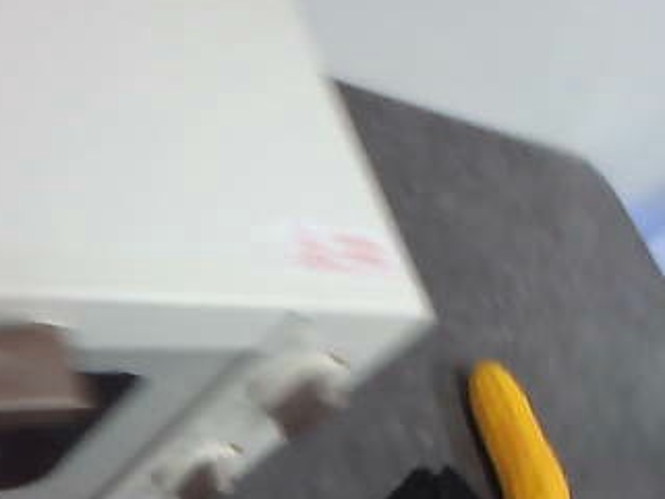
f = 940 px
range offset the point at (315, 419) behind the oven at (25, 185) (cm): 8.4
camera-to-point at (663, 174) distance (cm): 127.0
the point at (40, 404)-to-point at (367, 239) depth gap (cm): 11.2
sensor-to-point at (9, 224) distance (cm): 26.7
